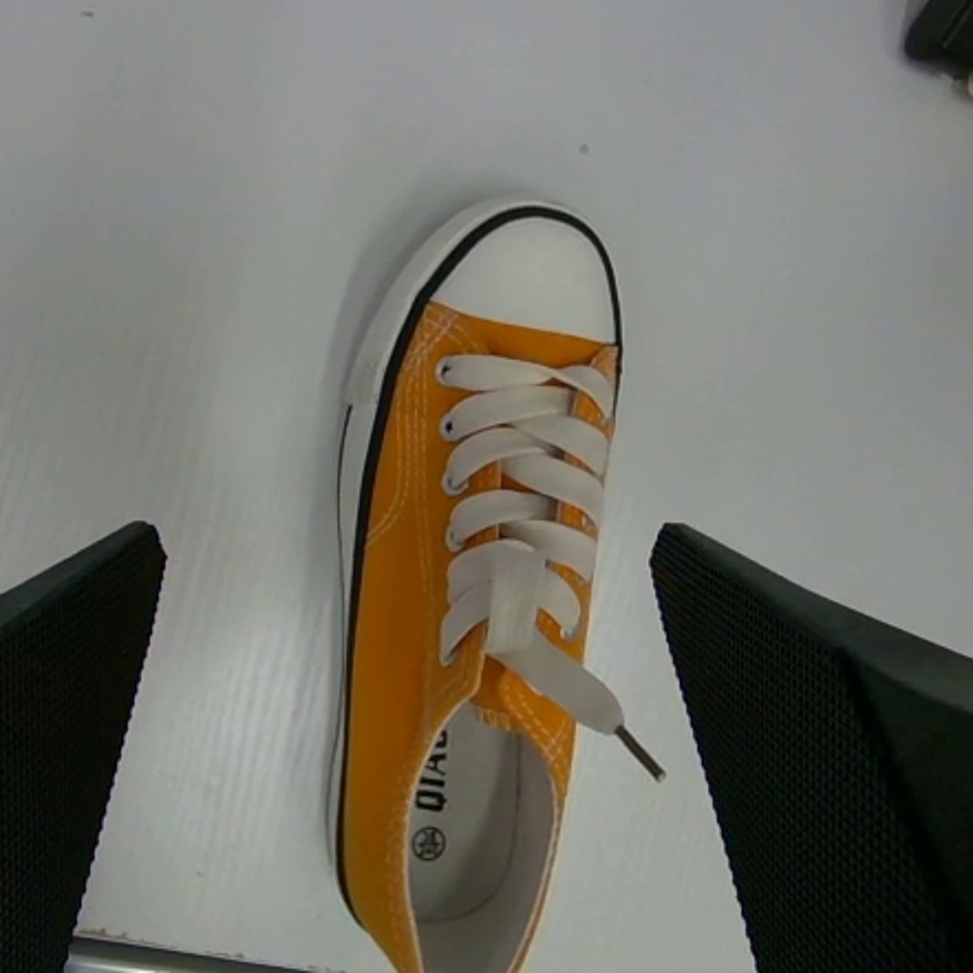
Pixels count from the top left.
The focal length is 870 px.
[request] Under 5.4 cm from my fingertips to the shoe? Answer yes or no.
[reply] No.
